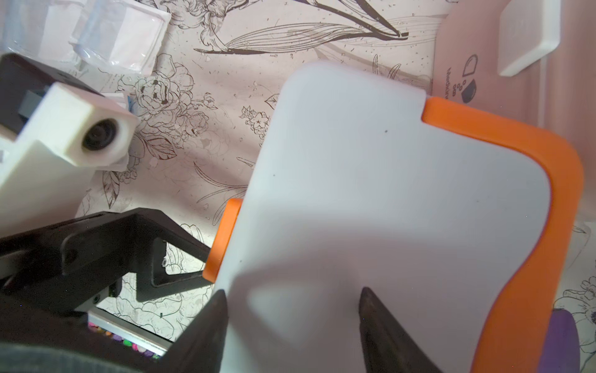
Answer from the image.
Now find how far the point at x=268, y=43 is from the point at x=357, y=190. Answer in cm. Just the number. 25.0
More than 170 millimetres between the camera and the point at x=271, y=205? No.
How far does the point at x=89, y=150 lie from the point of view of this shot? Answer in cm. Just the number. 10.9
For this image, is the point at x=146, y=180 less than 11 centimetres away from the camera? No.
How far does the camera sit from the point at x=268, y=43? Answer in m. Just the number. 0.273
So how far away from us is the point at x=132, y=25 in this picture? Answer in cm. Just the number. 28.0
